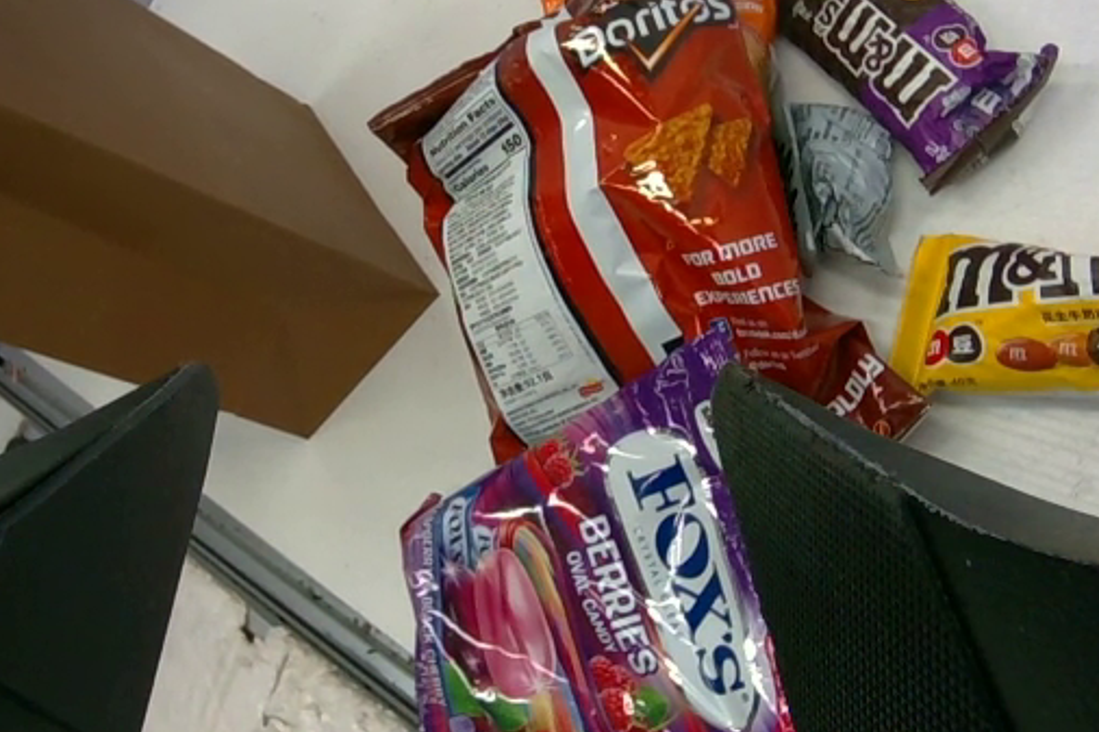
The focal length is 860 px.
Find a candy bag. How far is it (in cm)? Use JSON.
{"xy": [624, 594], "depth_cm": 29.3}
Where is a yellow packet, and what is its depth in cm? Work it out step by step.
Pixel: (1026, 320)
Endpoints: (1017, 244), (1017, 389)
Size in the image = 389 − 244 = 145 px
Real size ≈ 4.4 cm
Distance = focal length × real size ÷ size in the image = 860 × 4.4 ÷ 145 = 26.1 cm
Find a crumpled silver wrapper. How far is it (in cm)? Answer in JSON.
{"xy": [835, 177], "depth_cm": 30.2}
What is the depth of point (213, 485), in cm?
50.5
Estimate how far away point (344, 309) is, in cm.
42.4
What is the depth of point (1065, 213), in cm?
28.1
